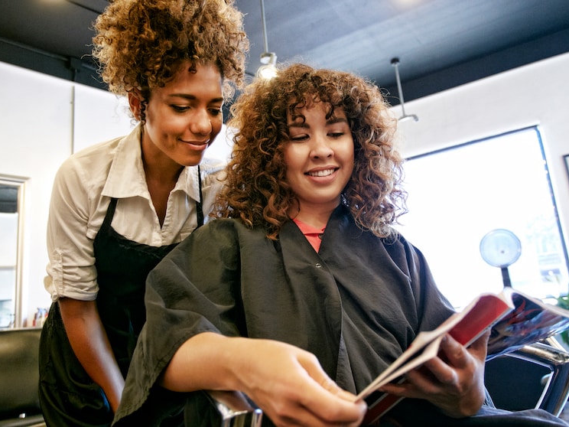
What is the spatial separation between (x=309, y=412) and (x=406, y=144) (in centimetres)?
500

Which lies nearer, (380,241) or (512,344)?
(512,344)

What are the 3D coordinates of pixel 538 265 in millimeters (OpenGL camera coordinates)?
(2433, -501, -4331)

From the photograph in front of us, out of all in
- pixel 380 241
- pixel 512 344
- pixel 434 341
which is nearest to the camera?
pixel 434 341

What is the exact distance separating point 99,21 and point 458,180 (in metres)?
4.27

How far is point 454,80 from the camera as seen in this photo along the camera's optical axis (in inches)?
192

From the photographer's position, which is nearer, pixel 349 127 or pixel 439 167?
pixel 349 127

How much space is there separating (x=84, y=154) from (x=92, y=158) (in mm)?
27

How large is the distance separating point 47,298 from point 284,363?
3.35m

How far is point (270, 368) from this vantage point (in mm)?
593

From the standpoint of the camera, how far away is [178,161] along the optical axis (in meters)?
1.24

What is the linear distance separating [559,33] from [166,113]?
15.1 feet

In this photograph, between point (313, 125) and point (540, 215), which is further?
point (540, 215)

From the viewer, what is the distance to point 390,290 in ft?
3.43

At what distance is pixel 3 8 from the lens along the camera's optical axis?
337cm

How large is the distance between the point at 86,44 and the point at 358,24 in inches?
91.9

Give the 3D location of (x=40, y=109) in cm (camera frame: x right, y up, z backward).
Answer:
(-194, 82, -364)

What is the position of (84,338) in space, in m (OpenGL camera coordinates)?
(-0.54, -0.34, -1.24)

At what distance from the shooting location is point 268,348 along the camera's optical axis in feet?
2.03

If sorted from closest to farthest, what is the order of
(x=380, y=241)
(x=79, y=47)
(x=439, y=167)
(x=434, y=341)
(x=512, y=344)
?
(x=434, y=341), (x=512, y=344), (x=380, y=241), (x=79, y=47), (x=439, y=167)

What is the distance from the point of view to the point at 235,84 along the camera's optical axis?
145 cm

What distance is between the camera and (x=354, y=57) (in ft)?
14.9

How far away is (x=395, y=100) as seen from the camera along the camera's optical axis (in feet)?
17.3
